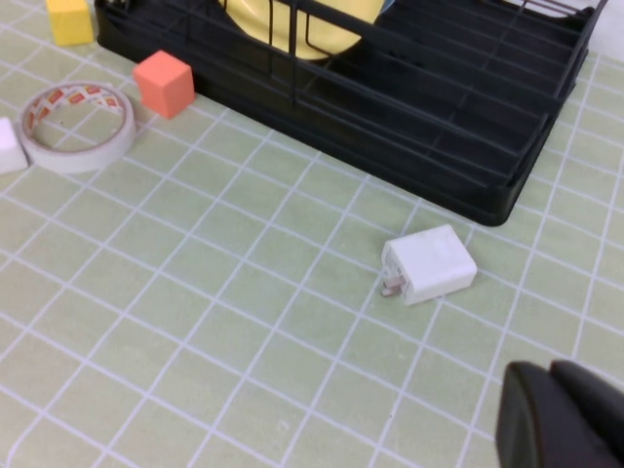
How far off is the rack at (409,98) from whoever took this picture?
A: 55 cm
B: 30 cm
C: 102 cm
A
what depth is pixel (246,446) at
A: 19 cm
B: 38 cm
B
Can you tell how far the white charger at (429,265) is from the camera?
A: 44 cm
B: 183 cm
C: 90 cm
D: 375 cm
A
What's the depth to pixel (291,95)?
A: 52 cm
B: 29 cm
A
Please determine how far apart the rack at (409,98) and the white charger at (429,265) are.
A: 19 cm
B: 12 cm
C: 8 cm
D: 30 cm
A
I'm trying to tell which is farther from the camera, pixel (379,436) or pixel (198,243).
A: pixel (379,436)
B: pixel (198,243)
B
